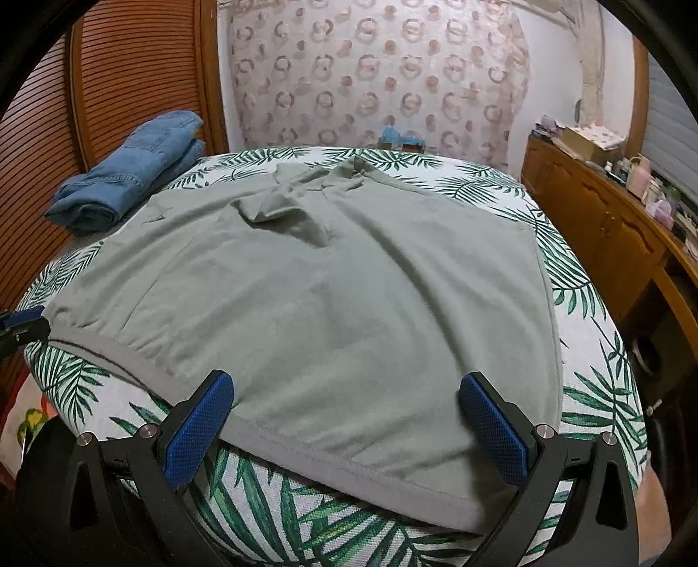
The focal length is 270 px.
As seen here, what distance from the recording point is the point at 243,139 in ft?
6.817

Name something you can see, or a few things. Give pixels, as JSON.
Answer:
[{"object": "wooden cabinet", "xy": [601, 227]}, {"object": "waistband", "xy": [344, 467]}]

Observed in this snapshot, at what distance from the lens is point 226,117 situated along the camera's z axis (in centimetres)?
183.5

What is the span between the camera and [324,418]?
4.47 inches

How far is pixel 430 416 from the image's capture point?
4.46 inches

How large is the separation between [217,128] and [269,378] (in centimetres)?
166.6

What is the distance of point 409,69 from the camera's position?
4.759 ft

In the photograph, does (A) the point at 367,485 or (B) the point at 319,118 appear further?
(B) the point at 319,118

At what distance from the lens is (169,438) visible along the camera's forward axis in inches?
2.47

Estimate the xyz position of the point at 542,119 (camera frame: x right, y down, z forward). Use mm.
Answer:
(1521, -1392, 1336)

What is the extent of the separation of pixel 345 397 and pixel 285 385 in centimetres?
2.9

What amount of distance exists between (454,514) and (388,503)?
28mm

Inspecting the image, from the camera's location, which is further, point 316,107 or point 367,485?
point 316,107

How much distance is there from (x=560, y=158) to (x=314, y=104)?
1871 mm

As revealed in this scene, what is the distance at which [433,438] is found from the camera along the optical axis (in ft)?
0.345

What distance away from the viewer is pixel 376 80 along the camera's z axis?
157.0cm

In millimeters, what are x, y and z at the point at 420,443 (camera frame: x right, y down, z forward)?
(33, 62, 104)

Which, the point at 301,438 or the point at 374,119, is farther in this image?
the point at 374,119
